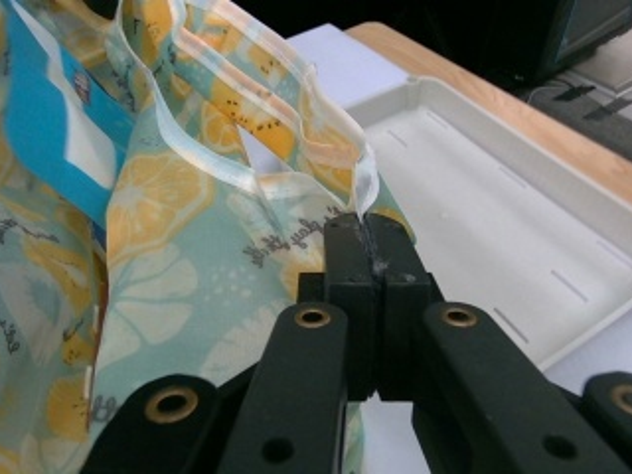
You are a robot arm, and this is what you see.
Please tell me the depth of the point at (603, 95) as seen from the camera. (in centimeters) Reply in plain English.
The point at (603, 95) sits 152.6 cm from the camera.

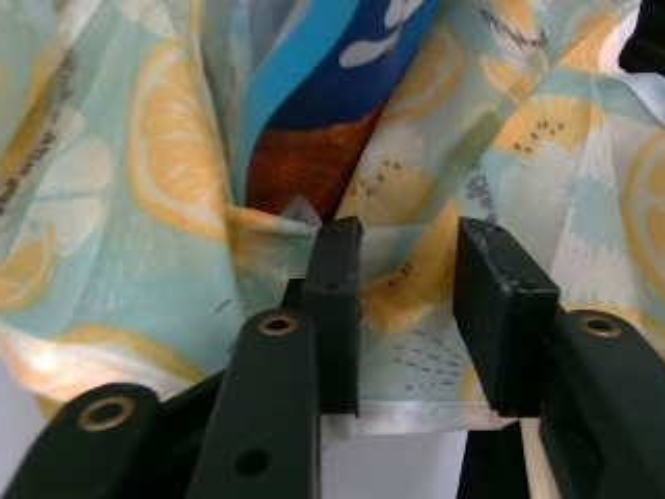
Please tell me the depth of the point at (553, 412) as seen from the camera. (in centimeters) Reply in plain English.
The point at (553, 412) sits 7.2 cm from the camera.

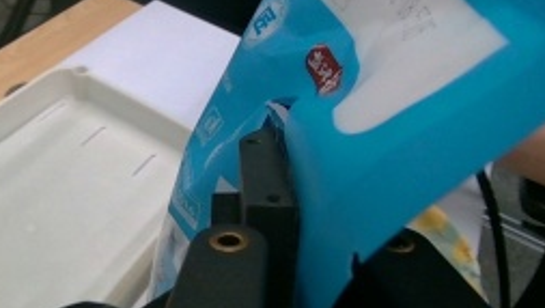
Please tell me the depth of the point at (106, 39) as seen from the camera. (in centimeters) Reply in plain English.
The point at (106, 39) sits 58.1 cm from the camera.

